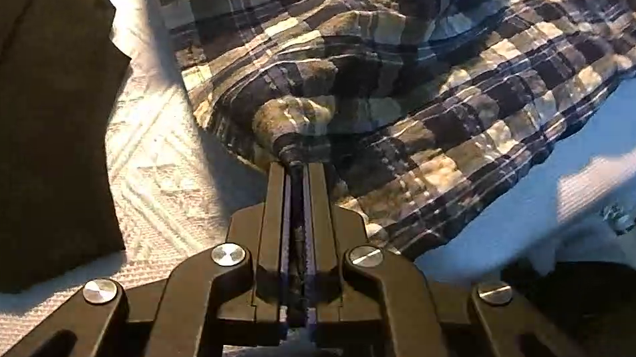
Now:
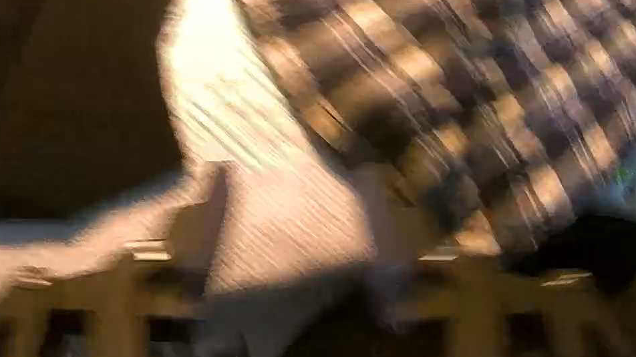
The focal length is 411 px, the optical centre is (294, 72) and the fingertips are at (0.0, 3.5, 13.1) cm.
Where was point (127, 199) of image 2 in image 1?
[72, 277]
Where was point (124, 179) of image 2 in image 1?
[68, 260]
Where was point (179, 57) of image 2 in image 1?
[121, 142]
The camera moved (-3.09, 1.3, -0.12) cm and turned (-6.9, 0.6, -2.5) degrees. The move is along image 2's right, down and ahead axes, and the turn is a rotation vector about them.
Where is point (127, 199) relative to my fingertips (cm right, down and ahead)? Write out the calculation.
Same point in image 1: (72, 277)
Lens distortion: too large to triangulate
Depth by eye ≈ 13.8 cm
Right of the camera ≈ -6.2 cm
Down from the camera ≈ 4.7 cm
Offset = (right, down, depth) - fingertips = (-6.2, 4.7, 13.8) - (0.0, 3.5, 13.1) = (-6.2, 1.2, 0.7) cm
Between the fingers? no
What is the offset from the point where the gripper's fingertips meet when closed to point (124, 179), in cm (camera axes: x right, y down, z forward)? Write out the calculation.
Same point in image 1: (68, 260)
Lens distortion: too large to triangulate
Depth by eye ≈ 14.0 cm
Right of the camera ≈ -6.3 cm
Down from the camera ≈ 4.0 cm
Offset = (right, down, depth) - fingertips = (-6.3, 4.0, 14.0) - (0.0, 3.5, 13.1) = (-6.3, 0.5, 0.9) cm
Between the fingers? no
